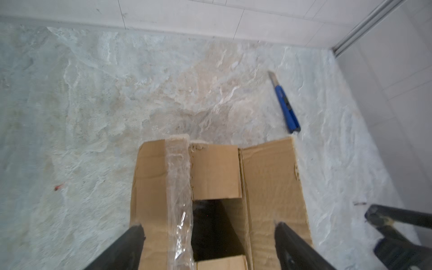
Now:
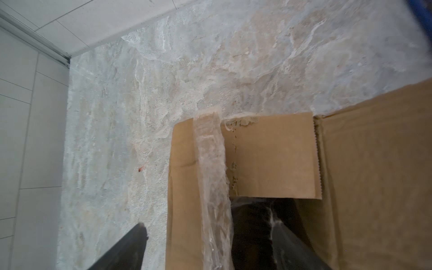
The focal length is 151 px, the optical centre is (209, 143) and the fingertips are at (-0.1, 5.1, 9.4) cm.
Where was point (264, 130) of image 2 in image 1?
[211, 154]
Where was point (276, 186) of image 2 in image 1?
[218, 191]
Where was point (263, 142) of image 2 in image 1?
[211, 162]
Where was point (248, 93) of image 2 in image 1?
[190, 123]
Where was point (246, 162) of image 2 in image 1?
[199, 174]
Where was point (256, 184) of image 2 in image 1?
[205, 190]
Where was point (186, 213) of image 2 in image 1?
[152, 218]
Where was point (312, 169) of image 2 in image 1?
[237, 180]
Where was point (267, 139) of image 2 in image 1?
[213, 161]
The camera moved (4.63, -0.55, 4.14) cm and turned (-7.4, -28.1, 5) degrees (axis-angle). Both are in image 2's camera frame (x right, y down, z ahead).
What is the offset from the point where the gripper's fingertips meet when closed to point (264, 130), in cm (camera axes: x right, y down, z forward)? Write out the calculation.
Match in image 1: (211, 154)
Lens distortion: small
Without the rotation = (211, 154) rotated by (7.4, 28.1, -5) degrees = (292, 130)
Parallax in x = 292 − 264 = 28 px
Pixels from centre = 292 − 209 = 83 px
Depth = (focal length × move right − pixels from centre × move ahead) / parallax = (151 × 4.63 − 83 × 4.14) / 28 = (699.13 − 343.62) / 28 = 355.51 / 28 = 12.7 cm
Right of the camera = (x − centre x) × depth / focal length = (264 − 209) × 12.7 / 151 = 4.6 cm
Down from the camera = (y − centre y) × depth / focal length = (130 − 143) × 12.7 / 151 = -1.1 cm
Offset = (right, down, depth) − fingertips = (4.6, -1.1, 12.7) − (-0.1, 5.1, 9.4) = (4.7, -6.2, 3.3) cm
Between the fingers? no
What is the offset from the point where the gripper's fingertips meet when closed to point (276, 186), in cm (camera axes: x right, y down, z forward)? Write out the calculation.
Match in image 1: (218, 191)
Lens distortion: small
Without the rotation = (218, 191) rotated by (7.4, 28.1, -5) degrees = (304, 172)
Parallax in x = 304 − 276 = 28 px
Pixels from centre = 304 − 209 = 95 px
Depth = (focal length × move right − pixels from centre × move ahead) / parallax = (151 × 4.63 − 95 × 4.14) / 28 = (699.13 − 393.3) / 28 = 305.83 / 28 = 10.9 cm
Right of the camera ≈ 4.9 cm
Down from the camera ≈ 2.9 cm
Offset = (right, down, depth) − fingertips = (4.9, 2.9, 10.9) − (-0.1, 5.1, 9.4) = (5.0, -2.2, 1.5) cm
Between the fingers? no
